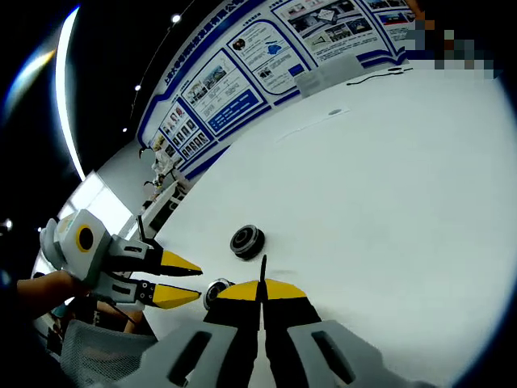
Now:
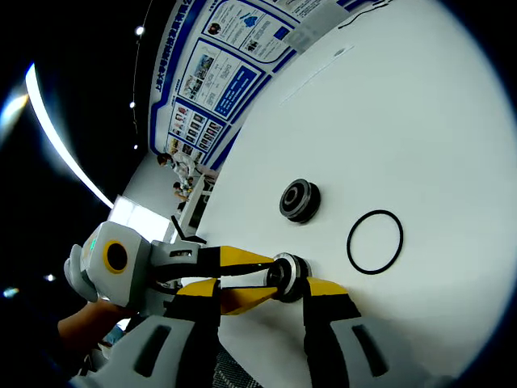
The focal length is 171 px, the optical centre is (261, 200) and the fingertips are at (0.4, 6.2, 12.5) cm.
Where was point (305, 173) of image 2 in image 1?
[258, 219]
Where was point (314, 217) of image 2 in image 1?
[255, 257]
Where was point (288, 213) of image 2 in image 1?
[236, 250]
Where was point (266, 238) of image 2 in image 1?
[213, 263]
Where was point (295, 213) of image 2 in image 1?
[240, 251]
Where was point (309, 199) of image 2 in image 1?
[254, 243]
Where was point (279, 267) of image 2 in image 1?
[218, 288]
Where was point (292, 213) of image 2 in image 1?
[238, 250]
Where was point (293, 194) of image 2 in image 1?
[243, 235]
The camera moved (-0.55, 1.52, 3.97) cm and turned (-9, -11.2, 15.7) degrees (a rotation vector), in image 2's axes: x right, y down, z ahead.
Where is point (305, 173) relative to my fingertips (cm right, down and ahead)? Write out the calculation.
In image 1: (258, 219)
Lens distortion: too large to triangulate
Depth by eye ~ 19.9 cm
Right of the camera ~ 5.3 cm
Down from the camera ~ -3.2 cm
Offset = (right, down, depth) - fingertips = (5.3, -3.2, 19.9) - (0.4, 6.2, 12.5) = (4.9, -9.4, 7.4) cm
Would the fingertips close on that exact spot? no
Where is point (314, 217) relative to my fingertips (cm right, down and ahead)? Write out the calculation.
In image 1: (255, 257)
Lens distortion: too large to triangulate
Depth by eye ~ 15.5 cm
Right of the camera ~ 5.0 cm
Down from the camera ~ 1.6 cm
Offset = (right, down, depth) - fingertips = (5.0, 1.6, 15.5) - (0.4, 6.2, 12.5) = (4.6, -4.6, 3.0) cm
Would the fingertips close on that exact spot? no
